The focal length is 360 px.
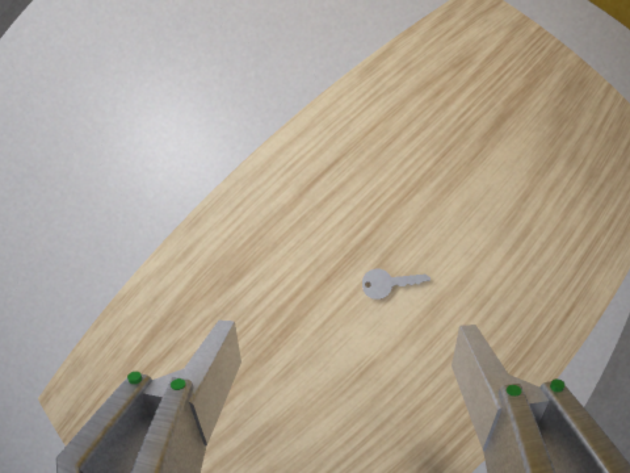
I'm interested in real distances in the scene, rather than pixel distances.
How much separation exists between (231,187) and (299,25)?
164 mm

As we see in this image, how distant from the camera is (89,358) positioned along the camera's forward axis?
0.244 metres

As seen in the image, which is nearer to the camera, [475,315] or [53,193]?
[475,315]

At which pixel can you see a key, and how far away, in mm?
[387, 283], 222 mm

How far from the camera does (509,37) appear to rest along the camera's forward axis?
25.6cm

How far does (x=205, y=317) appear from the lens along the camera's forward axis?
0.238 meters

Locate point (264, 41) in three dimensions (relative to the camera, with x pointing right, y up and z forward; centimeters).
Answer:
(-4.9, 17.4, 28.7)

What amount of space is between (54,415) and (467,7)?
0.541 meters

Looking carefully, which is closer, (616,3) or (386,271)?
(386,271)

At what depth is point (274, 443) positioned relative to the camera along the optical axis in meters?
0.212

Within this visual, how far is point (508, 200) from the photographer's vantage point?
225mm

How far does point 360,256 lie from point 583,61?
28.6 cm

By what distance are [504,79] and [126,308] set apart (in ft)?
1.163

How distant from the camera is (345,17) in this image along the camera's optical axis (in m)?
0.281

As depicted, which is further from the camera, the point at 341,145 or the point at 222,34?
the point at 222,34

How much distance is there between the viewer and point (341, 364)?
218 mm

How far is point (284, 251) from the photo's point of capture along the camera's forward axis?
24.0 centimetres

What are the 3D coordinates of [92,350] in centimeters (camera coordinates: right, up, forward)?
(-18.5, -9.2, 24.5)
